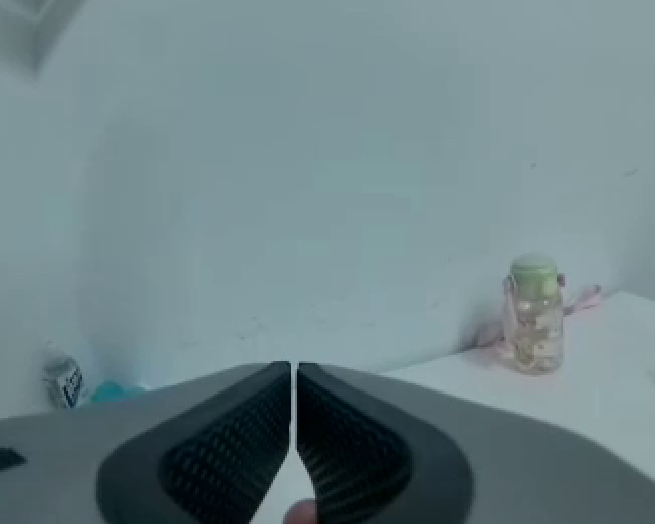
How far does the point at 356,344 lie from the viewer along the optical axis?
22.34 inches

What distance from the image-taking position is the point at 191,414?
0.241 ft

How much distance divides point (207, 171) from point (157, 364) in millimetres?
418

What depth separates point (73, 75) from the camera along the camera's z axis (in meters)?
0.460

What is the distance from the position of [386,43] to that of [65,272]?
2.688ft

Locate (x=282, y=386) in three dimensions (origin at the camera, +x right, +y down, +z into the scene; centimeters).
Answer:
(-1.5, 4.3, 10.2)

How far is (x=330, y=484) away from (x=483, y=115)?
587 millimetres

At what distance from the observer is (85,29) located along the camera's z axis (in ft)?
1.436

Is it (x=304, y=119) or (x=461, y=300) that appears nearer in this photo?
(x=304, y=119)

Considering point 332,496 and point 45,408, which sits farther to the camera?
point 45,408

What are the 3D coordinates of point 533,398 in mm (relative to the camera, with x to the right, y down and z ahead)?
(297, 203, 390)

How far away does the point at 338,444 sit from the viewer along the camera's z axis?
0.089 m

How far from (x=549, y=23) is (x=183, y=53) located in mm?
753

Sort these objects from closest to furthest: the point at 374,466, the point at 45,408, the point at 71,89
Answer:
the point at 374,466 < the point at 45,408 < the point at 71,89

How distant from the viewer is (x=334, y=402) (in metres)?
0.089

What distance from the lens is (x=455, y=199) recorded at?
515 millimetres

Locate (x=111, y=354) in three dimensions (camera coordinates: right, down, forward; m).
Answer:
(-0.474, 0.221, 0.580)

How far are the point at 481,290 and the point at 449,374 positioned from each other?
0.540ft

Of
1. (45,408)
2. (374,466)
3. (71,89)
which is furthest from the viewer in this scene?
(71,89)

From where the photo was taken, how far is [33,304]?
449 millimetres

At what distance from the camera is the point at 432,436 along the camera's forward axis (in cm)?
7.0

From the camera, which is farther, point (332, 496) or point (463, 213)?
point (463, 213)

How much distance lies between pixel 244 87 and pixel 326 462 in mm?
557
